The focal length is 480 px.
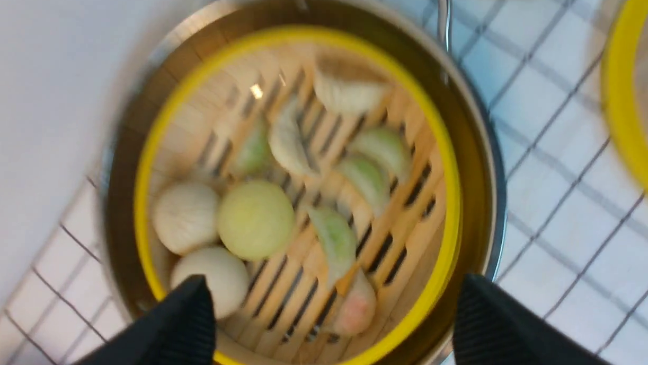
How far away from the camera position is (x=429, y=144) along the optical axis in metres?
0.312

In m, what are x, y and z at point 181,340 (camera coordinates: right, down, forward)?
(-0.028, 0.031, 0.094)

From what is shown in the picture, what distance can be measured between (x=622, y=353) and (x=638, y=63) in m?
0.188

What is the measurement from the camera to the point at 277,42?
310 mm

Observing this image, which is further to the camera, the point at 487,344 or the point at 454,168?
the point at 454,168

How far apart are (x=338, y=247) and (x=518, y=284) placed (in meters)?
0.129

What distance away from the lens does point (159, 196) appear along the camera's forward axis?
1.072 feet

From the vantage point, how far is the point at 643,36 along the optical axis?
1.003 feet

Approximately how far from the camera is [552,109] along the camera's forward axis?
0.318 meters

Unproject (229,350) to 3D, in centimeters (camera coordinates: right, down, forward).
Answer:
(-6.0, 10.7, 30.5)

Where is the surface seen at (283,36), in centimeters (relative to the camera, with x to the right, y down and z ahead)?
(-2.6, -9.4, 30.9)

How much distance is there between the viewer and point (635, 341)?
31.4 centimetres

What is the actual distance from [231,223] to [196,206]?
0.029 meters

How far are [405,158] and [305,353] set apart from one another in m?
0.146

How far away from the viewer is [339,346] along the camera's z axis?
313mm

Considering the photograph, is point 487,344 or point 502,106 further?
point 502,106

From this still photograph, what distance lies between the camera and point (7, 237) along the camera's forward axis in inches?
13.95

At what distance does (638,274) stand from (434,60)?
0.642 ft

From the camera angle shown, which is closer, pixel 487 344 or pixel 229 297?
pixel 487 344

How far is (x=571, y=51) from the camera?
312mm

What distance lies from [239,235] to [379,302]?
0.102 metres
